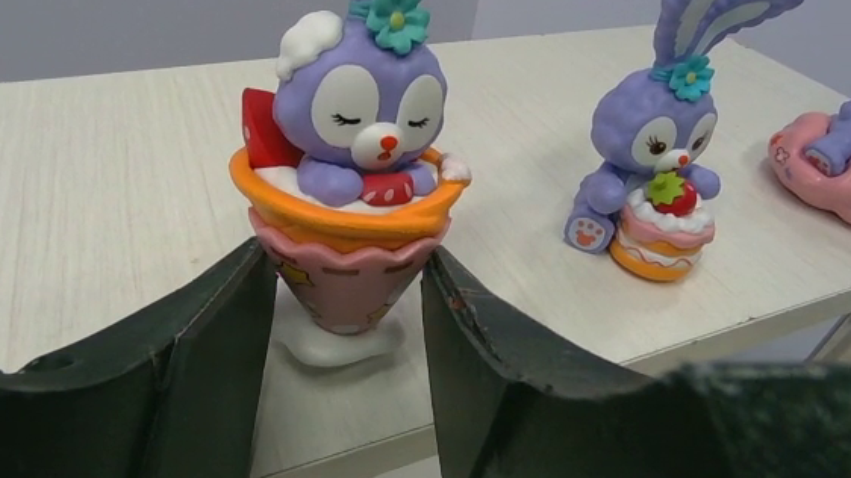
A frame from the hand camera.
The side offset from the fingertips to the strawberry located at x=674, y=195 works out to 91 mm to the right.
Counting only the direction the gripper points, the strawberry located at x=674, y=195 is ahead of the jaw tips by 23 mm.
